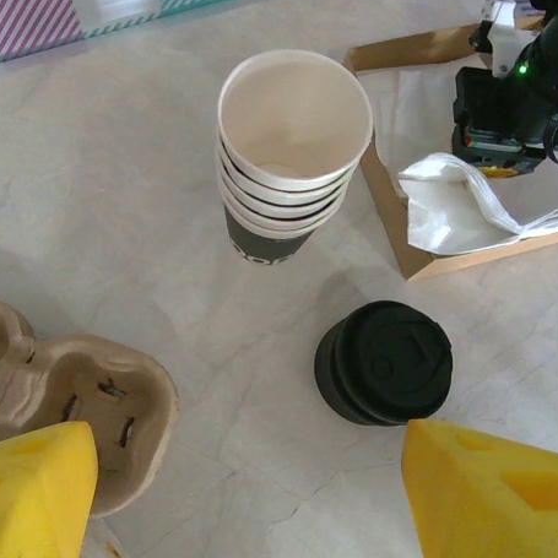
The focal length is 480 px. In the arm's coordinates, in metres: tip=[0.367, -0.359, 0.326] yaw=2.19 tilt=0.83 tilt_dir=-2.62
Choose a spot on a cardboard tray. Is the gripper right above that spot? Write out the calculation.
Cardboard tray: pixel (386, 190)
Spot straight below the gripper: (206, 451)
Gap right in the image: about 0.153 m
Gap up in the image: about 0.211 m
Image right, in the arm's axes = (cos(yaw), sin(yaw)) = (cos(2.19), sin(2.19)) = (-0.580, 0.814)
Image up, in the arm's axes = (-sin(yaw), cos(yaw)) = (-0.814, -0.580)
Move = gap right * image right + gap up * image up = 0.153 * (-0.580, 0.814) + 0.211 * (-0.814, -0.580) = (-0.260, 0.002) m
Target = tip + move = (0.367, -0.359) + (-0.260, 0.002) = (0.107, -0.357) m
Distance to move = sqrt((-0.260)^2 + 0.002^2) = 0.260 m
Lined up (within 0.02 m)? 0.260 >= 0.02, so no
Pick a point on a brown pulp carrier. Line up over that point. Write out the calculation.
Brown pulp carrier: pixel (6, 380)
Spot straight below the gripper: (206, 451)
Gap right in the image: about -0.133 m
Gap up in the image: about 0.043 m
Image right, in the arm's axes = (cos(yaw), sin(yaw)) = (cos(2.19), sin(2.19)) = (-0.580, 0.814)
Image up, in the arm's axes = (-sin(yaw), cos(yaw)) = (-0.814, -0.580)
Move = gap right * image right + gap up * image up = -0.133 * (-0.580, 0.814) + 0.043 * (-0.814, -0.580) = (0.042, -0.133) m
Target = tip + move = (0.367, -0.359) + (0.042, -0.133) = (0.409, -0.492) m
Distance to move = sqrt(0.042^2 + (-0.133)^2) = 0.139 m
Already lined up (within 0.02 m)? 0.139 >= 0.02, so no
